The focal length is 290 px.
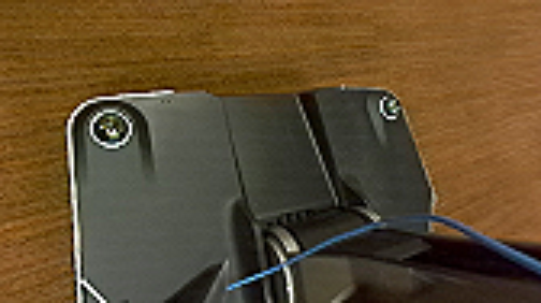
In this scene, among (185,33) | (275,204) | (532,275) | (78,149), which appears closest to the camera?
(532,275)

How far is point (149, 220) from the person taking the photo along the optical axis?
16.13 inches

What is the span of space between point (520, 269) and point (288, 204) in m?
0.343

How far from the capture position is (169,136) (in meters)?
0.450

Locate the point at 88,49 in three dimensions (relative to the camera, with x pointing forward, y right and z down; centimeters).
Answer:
(59.4, -36.9, -20.6)

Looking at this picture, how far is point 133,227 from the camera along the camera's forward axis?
402 mm

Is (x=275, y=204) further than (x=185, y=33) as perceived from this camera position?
No

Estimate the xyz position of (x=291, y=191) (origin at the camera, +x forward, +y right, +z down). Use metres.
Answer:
(0.525, 0.038, 0.073)

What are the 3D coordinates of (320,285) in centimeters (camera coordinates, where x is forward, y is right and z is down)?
(32.7, 5.6, 15.0)

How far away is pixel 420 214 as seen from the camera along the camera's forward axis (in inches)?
23.48

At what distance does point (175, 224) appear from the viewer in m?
0.418

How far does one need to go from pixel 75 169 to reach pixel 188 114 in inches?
6.83

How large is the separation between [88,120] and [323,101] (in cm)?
40.5

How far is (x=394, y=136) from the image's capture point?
629 millimetres

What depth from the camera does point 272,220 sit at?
488 millimetres

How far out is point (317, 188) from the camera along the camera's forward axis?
0.549 meters

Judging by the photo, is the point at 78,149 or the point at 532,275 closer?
the point at 532,275

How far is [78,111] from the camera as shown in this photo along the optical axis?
40.7 cm

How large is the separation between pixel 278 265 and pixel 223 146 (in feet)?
0.678

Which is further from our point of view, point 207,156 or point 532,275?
point 207,156

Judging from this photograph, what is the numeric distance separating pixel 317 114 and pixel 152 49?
1.318 ft

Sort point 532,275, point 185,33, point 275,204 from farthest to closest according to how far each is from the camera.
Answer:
1. point 185,33
2. point 275,204
3. point 532,275

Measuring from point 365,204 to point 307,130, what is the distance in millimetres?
181
